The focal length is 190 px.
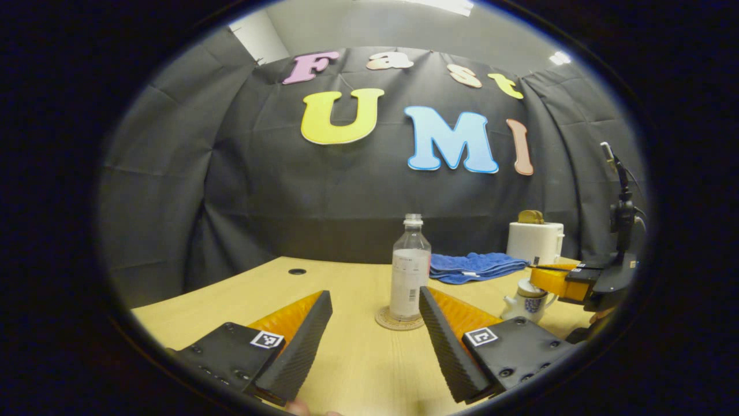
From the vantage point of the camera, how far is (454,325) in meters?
0.076

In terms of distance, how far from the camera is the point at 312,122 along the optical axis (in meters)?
0.643

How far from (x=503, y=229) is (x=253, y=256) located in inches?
40.39

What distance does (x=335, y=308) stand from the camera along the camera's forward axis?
32.2cm

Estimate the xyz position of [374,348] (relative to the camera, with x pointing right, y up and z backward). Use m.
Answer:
(0.006, -0.229, -0.196)

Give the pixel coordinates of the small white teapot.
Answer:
(526, 300)

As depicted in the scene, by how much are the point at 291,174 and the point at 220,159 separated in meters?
0.424

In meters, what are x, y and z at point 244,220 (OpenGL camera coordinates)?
(-0.509, -0.048, -0.624)

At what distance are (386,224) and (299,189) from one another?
0.341 meters

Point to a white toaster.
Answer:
(535, 241)

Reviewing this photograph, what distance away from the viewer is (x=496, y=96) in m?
0.592

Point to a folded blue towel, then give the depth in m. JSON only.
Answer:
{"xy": [476, 266], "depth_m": 0.484}

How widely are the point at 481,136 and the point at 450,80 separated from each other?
37.5 centimetres

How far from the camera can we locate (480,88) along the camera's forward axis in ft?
1.971

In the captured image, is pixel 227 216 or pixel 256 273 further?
pixel 227 216

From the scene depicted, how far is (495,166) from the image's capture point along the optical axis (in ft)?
1.965

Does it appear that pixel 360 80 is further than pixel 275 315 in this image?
Yes

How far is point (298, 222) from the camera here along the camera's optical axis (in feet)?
2.091

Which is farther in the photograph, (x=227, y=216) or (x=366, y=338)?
(x=227, y=216)

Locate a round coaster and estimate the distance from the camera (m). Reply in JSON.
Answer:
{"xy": [398, 319], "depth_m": 0.266}

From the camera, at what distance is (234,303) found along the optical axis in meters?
0.263
